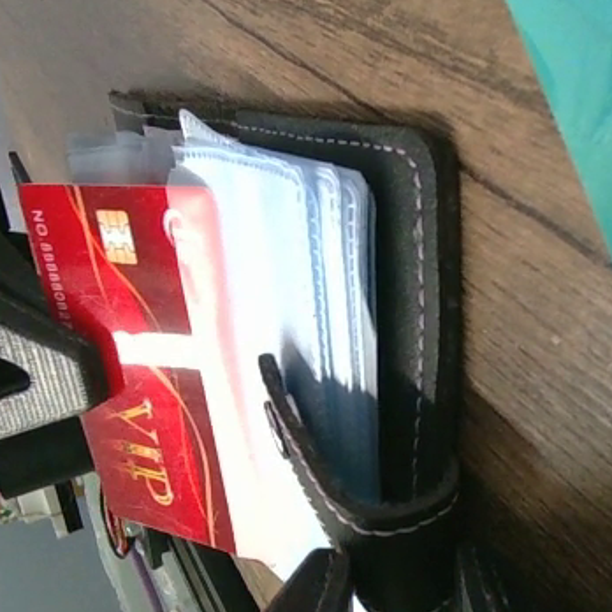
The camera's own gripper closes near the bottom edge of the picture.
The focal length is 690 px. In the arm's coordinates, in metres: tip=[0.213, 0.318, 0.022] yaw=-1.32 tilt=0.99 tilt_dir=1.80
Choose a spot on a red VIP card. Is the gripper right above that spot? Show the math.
Red VIP card: pixel (108, 269)
Going straight down, the gripper lands at: (403, 588)
Error right in the image ≈ -0.086 m
Error up in the image ≈ 0.026 m
Image right, in the arm's axes = (cos(yaw), sin(yaw)) = (cos(-1.32), sin(-1.32)) = (0.248, -0.969)
Image up, in the arm's axes = (-sin(yaw), cos(yaw)) = (0.969, 0.248)
Move = error right × image right + error up × image up = -0.086 × (0.248, -0.969) + 0.026 × (0.969, 0.248) = (0.004, 0.090) m
Target = tip + move = (0.213, 0.318) + (0.004, 0.090) = (0.217, 0.408) m
Distance to move = √(0.004² + 0.090²) = 0.090 m
Lined up (within 0.02 m)? 0.090 ≥ 0.02, so no
